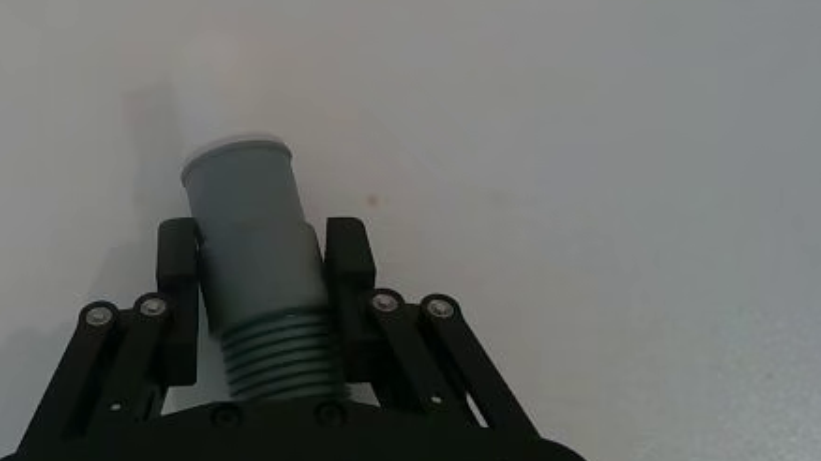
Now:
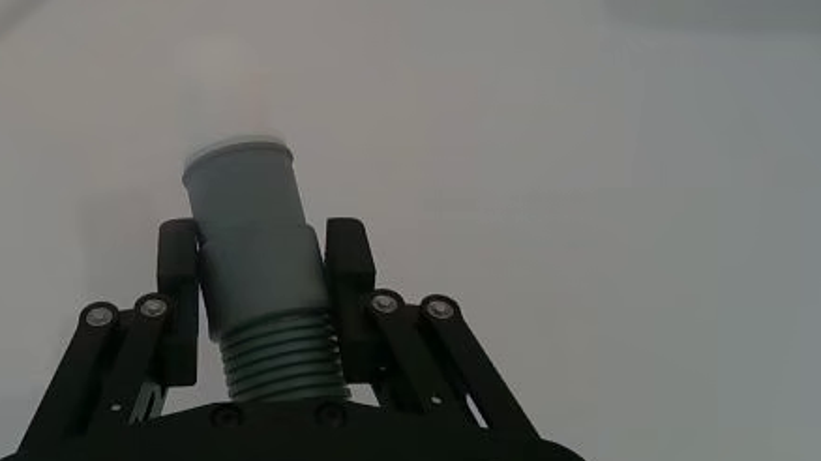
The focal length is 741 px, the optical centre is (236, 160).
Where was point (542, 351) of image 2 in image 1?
[500, 267]
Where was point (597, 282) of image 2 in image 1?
[560, 199]
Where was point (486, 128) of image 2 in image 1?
[454, 29]
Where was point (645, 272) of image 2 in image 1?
[611, 192]
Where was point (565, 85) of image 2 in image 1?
out of view
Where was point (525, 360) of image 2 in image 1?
[481, 276]
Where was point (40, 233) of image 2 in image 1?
out of view
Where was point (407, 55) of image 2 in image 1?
out of view
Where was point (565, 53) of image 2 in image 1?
out of view
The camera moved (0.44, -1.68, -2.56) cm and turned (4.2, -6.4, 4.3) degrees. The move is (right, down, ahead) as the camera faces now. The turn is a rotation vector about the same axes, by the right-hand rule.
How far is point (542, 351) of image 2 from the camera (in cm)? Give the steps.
In image 1: (500, 267)
Lens distortion: small
Without the rotation = (500, 267) rotated by (-4.2, 6.4, -4.3) degrees = (612, 305)
Shift in x = 612 − 542 = 70 px
Pixels from centre = 612 − 236 = 376 px
Depth = (focal length × move right − pixels from centre × move ahead) / shift = (741 × 0.44 − 376 × (-2.56)) / 70 = (326.04 − (-962.56)) / 70 = 1288.6 / 70 = 18.4 cm
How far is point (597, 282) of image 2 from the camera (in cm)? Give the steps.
In image 1: (560, 199)
Lens distortion: small
Without the rotation = (560, 199) rotated by (-4.2, 6.4, -4.3) degrees = (671, 228)
Shift in x = 671 − 597 = 74 px
Pixels from centre = 671 − 236 = 435 px
Depth = (focal length × move right − pixels from centre × move ahead) / shift = (741 × 0.44 − 435 × (-2.56)) / 74 = (326.04 − (-1113.6)) / 74 = 1439.64 / 74 = 19.5 cm
